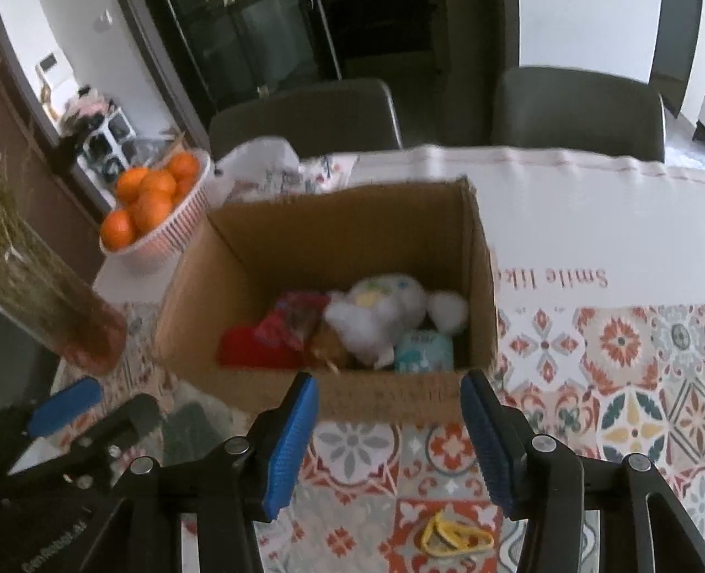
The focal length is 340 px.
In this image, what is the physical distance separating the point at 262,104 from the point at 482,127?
1272 millimetres

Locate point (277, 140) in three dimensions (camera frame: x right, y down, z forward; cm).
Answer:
(-10.0, -18.7, 40.5)

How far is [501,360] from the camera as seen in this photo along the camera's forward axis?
11.82 inches

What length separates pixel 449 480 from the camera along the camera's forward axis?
9.89 inches

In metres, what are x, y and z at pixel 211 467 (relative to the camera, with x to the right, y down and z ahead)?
(-0.037, 0.045, 0.072)

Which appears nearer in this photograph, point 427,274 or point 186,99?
point 427,274

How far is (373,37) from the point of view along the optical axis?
7.758ft

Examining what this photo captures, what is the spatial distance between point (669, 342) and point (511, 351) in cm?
19.7

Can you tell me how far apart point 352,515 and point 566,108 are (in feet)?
2.161

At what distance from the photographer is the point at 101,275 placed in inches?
22.35

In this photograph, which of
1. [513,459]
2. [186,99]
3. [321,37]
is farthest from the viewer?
[186,99]

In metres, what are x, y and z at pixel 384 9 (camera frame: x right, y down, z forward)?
(0.194, -2.308, 2.136)

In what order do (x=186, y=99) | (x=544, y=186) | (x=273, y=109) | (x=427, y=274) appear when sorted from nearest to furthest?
1. (x=427, y=274)
2. (x=544, y=186)
3. (x=273, y=109)
4. (x=186, y=99)

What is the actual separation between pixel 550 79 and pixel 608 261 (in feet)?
1.138

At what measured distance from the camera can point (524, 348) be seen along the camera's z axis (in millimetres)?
299

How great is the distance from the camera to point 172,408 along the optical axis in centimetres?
35.8

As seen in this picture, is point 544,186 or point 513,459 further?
point 544,186

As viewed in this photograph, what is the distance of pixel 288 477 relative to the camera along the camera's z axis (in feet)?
0.275

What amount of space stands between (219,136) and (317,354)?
1.645 feet

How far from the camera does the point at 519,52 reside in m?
0.912

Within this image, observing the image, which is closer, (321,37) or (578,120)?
(578,120)

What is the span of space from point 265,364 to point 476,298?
0.608 ft

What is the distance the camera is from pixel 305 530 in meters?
0.253
